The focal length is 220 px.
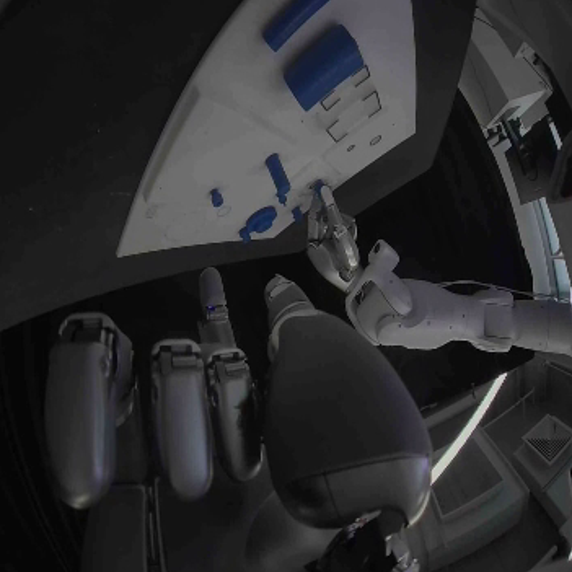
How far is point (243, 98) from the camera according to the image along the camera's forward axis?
0.541ft

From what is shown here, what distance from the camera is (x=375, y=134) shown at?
305 mm

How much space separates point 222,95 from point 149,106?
0.058 metres

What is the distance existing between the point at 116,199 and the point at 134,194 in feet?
0.066

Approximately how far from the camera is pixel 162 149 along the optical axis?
0.525 ft

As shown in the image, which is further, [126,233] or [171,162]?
[126,233]

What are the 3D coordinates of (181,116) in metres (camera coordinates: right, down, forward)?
(-0.079, -0.110, 0.143)

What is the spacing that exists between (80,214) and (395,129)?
44.8 cm

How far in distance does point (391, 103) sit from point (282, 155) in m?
0.167

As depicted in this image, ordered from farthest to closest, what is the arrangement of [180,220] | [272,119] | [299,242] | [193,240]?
[299,242] → [193,240] → [180,220] → [272,119]

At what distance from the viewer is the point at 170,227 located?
0.897 feet

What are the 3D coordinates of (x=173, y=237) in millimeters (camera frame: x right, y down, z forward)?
(-167, -63, 300)

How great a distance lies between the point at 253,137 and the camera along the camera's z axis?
0.655 ft

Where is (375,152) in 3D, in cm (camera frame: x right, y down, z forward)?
(16.9, -20.3, 37.2)

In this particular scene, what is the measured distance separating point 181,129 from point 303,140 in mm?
162

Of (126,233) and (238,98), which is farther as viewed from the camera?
(126,233)

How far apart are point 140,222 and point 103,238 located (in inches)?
2.08

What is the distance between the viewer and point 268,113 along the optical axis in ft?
0.635

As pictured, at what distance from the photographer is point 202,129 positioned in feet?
0.518

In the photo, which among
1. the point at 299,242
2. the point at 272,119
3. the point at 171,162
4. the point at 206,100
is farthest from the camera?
the point at 299,242

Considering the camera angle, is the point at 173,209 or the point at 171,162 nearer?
the point at 171,162

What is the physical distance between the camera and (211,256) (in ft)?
1.531

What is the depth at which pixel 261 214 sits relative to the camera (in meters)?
0.383
